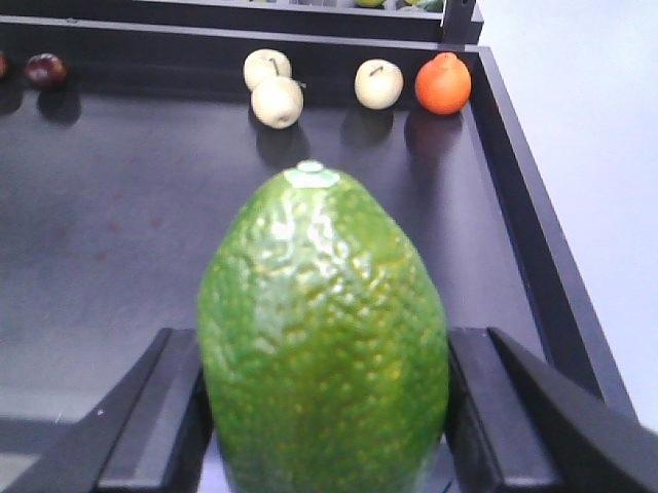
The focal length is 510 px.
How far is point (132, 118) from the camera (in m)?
0.82
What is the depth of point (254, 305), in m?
0.10
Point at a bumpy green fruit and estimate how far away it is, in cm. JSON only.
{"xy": [323, 344], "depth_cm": 9.3}
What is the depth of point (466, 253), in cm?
64.7
